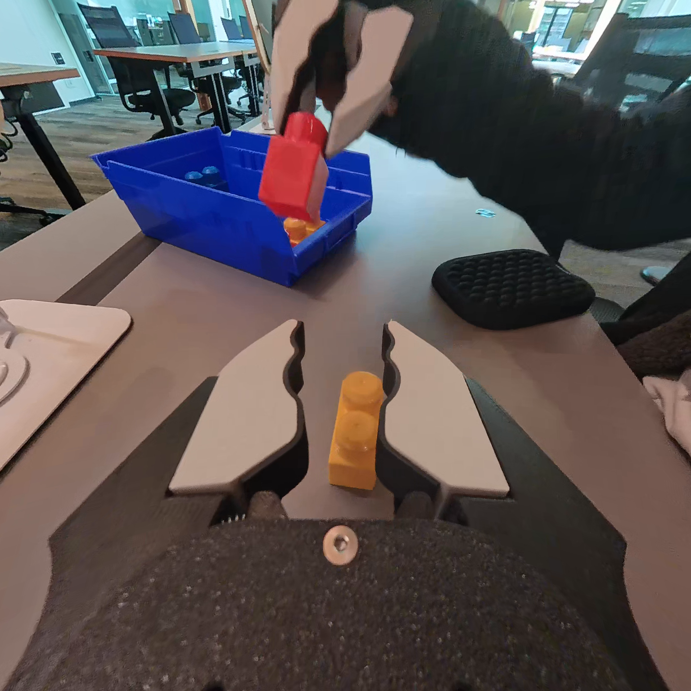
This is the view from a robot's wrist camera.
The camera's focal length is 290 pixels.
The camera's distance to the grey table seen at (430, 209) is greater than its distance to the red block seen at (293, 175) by 36 centimetres.
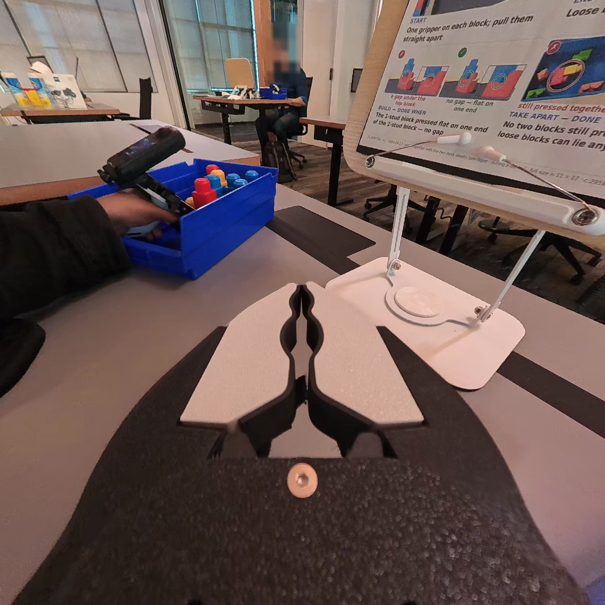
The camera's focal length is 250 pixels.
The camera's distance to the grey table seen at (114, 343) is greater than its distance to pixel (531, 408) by 5 centimetres.
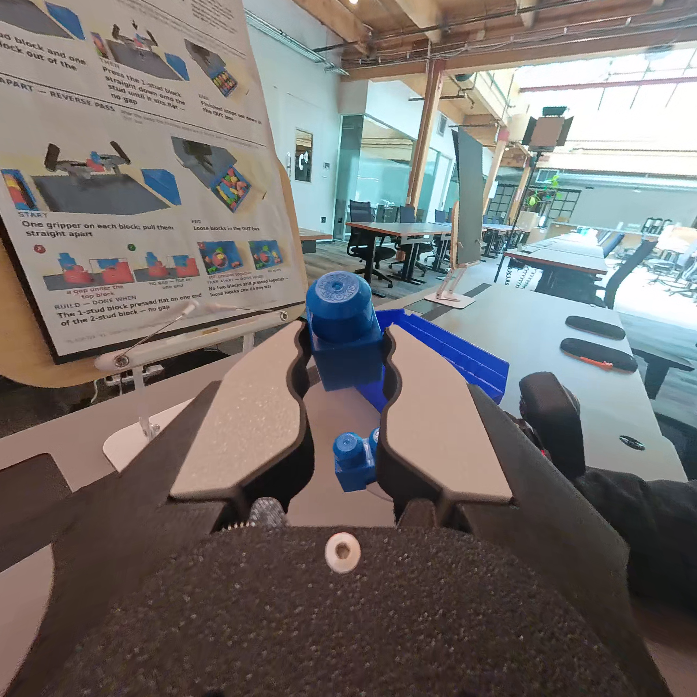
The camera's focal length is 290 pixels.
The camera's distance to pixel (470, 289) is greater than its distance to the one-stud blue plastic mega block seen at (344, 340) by 136 centimetres.
